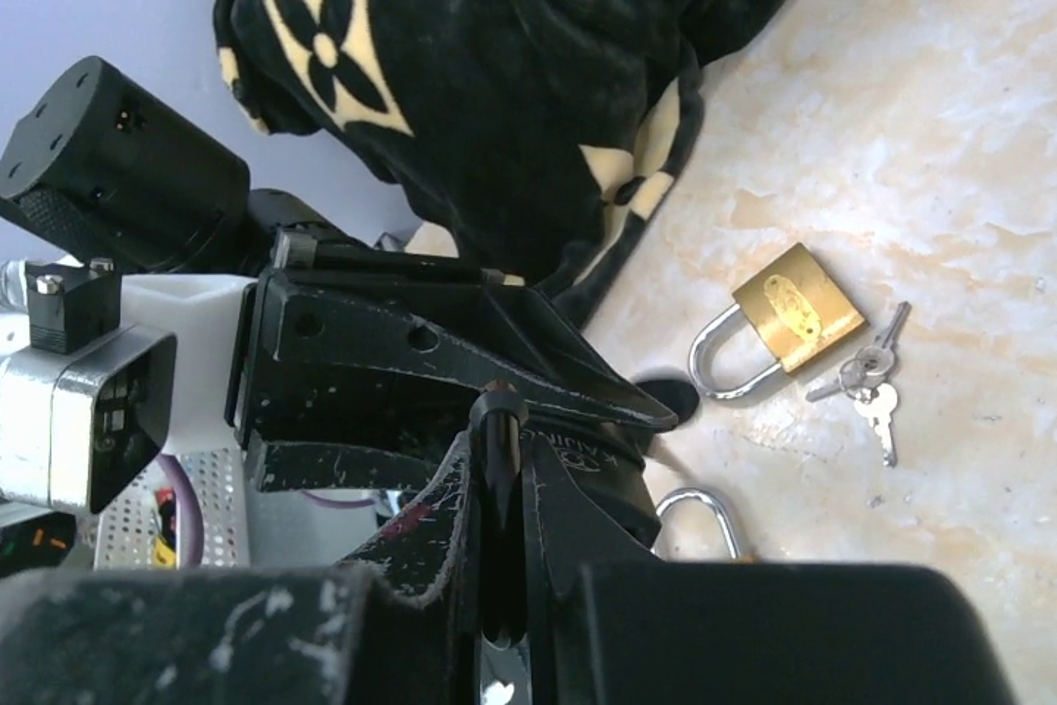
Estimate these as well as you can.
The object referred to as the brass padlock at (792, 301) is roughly 9.8 cm long.
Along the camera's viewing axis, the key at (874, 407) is 33.0 cm out.
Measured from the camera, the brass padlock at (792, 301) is 36.5 cm away.
